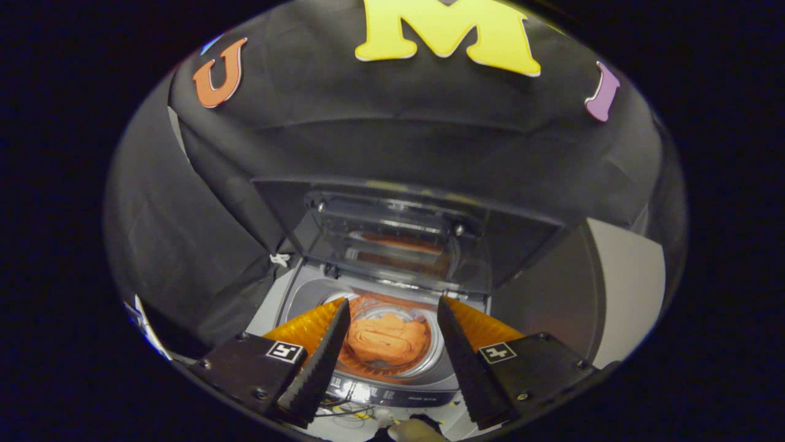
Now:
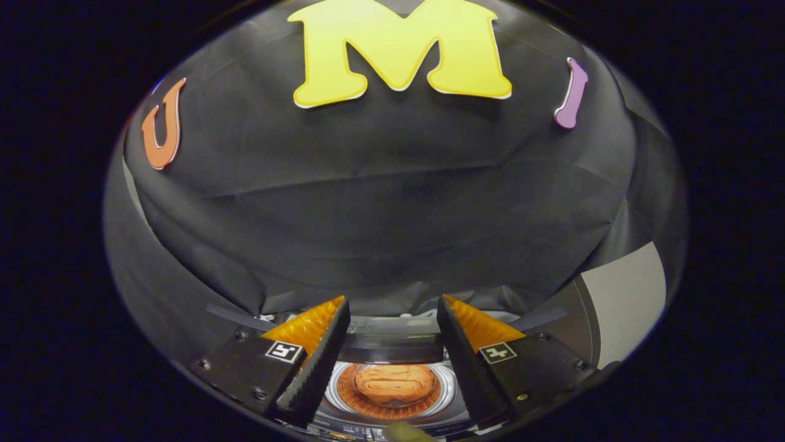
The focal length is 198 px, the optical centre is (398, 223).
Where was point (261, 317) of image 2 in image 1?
[277, 256]
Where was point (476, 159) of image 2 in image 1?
[506, 122]
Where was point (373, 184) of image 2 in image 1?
[412, 128]
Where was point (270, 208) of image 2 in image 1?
[315, 141]
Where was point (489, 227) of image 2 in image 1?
[512, 194]
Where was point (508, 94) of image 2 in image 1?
[537, 73]
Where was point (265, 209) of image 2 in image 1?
[309, 141]
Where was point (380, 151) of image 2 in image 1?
[423, 101]
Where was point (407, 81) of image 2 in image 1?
[450, 50]
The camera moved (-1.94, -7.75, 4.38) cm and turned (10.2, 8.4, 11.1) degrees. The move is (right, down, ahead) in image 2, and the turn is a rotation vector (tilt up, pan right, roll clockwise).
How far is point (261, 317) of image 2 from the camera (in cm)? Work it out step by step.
In image 1: (277, 256)
Lens distortion: too large to triangulate
Estimated depth ≈ 81.2 cm
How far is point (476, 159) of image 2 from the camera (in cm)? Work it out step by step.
In image 1: (506, 122)
Lens distortion: too large to triangulate
Estimated depth ≈ 36.1 cm
